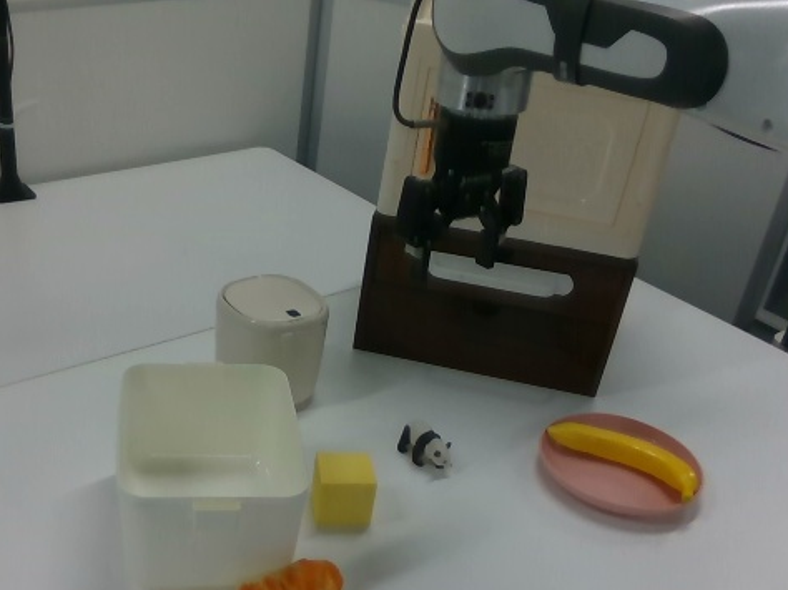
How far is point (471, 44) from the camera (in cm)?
79.0
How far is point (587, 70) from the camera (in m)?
0.727
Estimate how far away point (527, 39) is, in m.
0.755
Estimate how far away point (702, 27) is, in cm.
66.7
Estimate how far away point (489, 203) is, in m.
1.010
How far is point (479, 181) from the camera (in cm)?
99.8
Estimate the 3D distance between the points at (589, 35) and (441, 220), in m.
0.290
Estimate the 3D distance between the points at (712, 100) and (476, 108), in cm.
27.8
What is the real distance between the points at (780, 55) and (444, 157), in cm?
36.0
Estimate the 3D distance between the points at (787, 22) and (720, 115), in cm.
6.8
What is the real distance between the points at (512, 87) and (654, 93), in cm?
24.1
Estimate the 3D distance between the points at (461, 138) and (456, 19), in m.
0.173
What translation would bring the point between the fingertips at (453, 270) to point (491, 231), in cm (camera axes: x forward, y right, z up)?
0.3, 4.0, 4.0
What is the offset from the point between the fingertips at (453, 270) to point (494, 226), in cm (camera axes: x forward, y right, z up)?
-0.7, 4.2, 4.4
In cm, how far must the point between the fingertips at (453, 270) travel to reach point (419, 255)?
6.1
